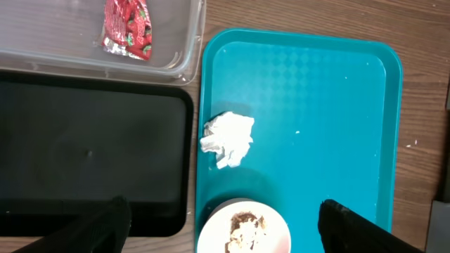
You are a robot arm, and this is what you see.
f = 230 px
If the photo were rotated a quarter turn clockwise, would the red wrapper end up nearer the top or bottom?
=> top
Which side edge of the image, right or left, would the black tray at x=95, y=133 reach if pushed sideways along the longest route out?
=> right
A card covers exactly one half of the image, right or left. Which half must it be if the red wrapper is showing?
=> right
